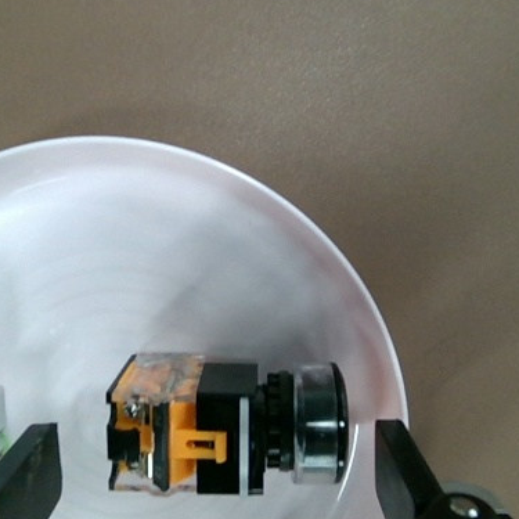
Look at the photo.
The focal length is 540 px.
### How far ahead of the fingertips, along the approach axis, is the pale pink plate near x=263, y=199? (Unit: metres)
approximately 0.010 m

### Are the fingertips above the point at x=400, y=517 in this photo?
yes

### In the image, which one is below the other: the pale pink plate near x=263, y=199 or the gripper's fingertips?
the gripper's fingertips

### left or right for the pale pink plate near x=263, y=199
right

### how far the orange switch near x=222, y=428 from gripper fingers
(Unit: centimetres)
approximately 1.5 cm

